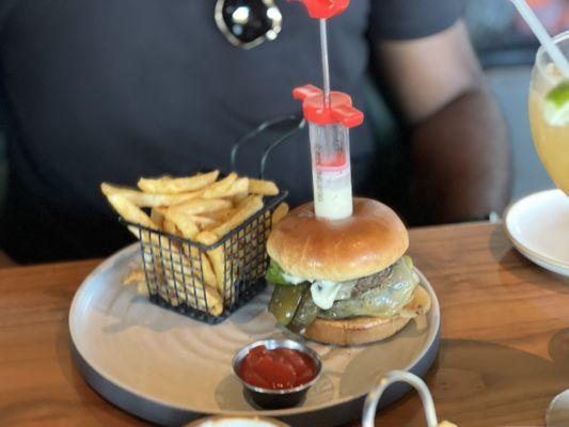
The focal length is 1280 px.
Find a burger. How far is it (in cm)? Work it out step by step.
Position in the image: (343, 274)
Endpoints: (268, 253), (428, 296)
Size in pixels = √((428 - 268)² + (296 - 253)²) = 166 px
Physical size ≈ 11.9 cm
Depth = focal length · physical size / size in pixels = 1280 · 11.9 / 166 = 91.8 cm
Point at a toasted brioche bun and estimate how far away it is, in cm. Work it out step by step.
Position in the image: (338, 242)
Endpoints: (267, 249), (407, 236)
Size in pixels = √((407 - 267)² + (249 - 236)²) = 141 px
Physical size ≈ 10.0 cm
Depth = focal length · physical size / size in pixels = 1280 · 10.0 / 141 = 90.8 cm
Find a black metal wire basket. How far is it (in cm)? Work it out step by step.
Position in the image: (211, 262)
Endpoints: (171, 309), (303, 123)
Size in pixels = √((303 - 171)² + (309 - 123)²) = 228 px
Physical size ≈ 17.2 cm
Depth = focal length · physical size / size in pixels = 1280 · 17.2 / 228 = 96.6 cm
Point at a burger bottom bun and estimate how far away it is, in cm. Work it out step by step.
Position in the image: (367, 325)
Endpoints: (306, 337), (429, 307)
Size in pixels = √((429 - 306)² + (337 - 307)²) = 127 px
Physical size ≈ 9.1 cm
Depth = focal length · physical size / size in pixels = 1280 · 9.1 / 127 = 91.7 cm
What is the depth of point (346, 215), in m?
0.94
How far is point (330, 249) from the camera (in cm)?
90.6
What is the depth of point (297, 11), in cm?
126.1
